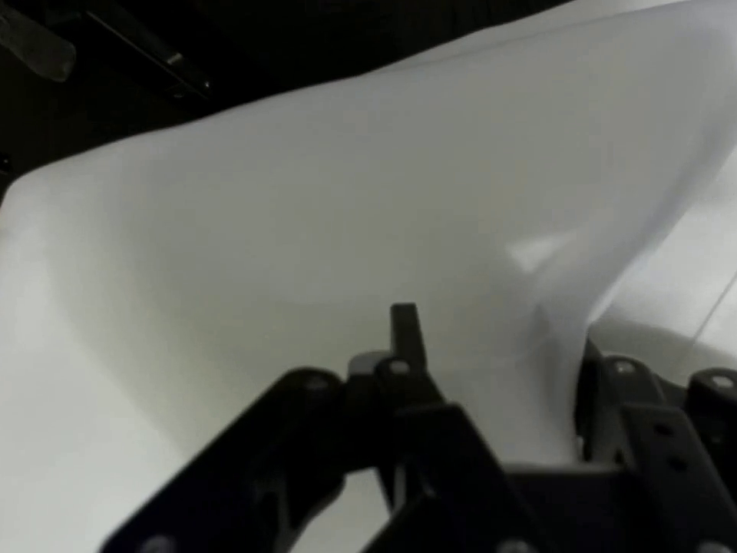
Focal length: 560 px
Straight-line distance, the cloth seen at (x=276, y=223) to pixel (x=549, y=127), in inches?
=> Estimated: 3.7 inches.
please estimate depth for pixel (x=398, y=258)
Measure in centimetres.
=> 18.3 centimetres or so.
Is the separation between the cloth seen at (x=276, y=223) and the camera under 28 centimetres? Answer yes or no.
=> yes
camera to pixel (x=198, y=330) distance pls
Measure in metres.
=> 0.203 metres from the camera.
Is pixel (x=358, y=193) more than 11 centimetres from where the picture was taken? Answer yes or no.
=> yes
